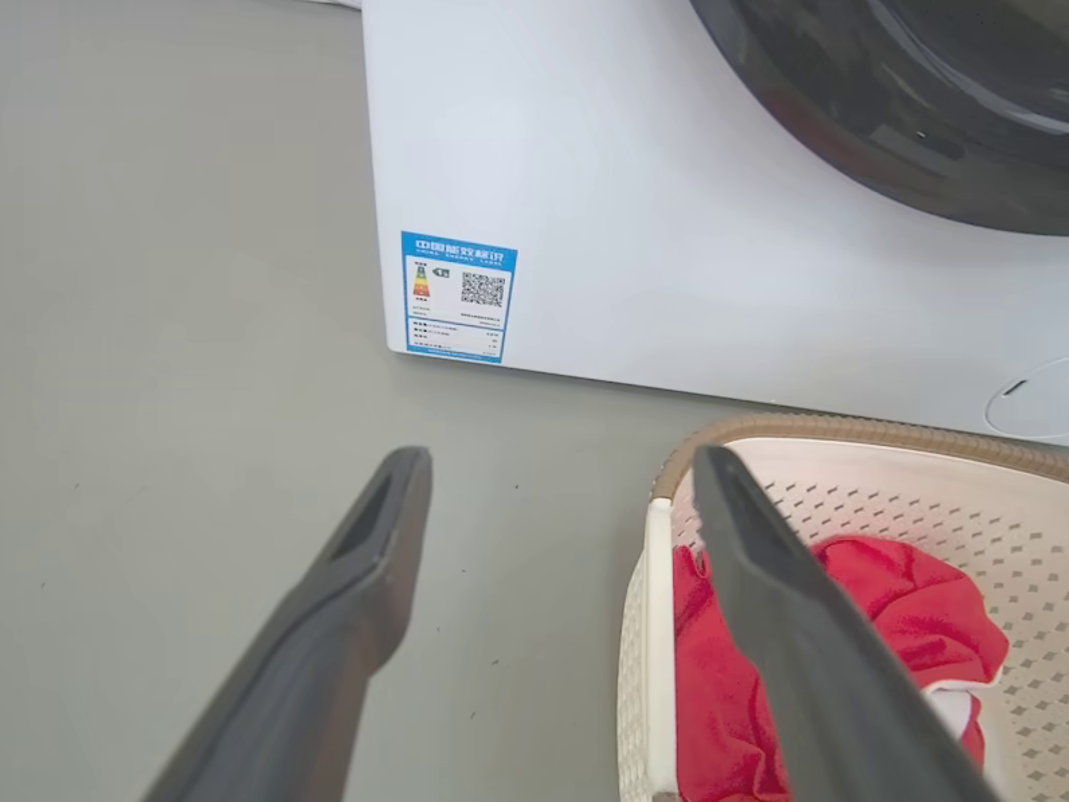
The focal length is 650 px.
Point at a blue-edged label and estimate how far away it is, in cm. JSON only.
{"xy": [458, 272], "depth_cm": 38.2}
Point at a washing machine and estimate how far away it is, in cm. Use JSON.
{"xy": [935, 164], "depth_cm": 27.5}
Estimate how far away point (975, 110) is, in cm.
25.7
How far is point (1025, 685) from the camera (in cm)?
37.1
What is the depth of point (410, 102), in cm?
29.3
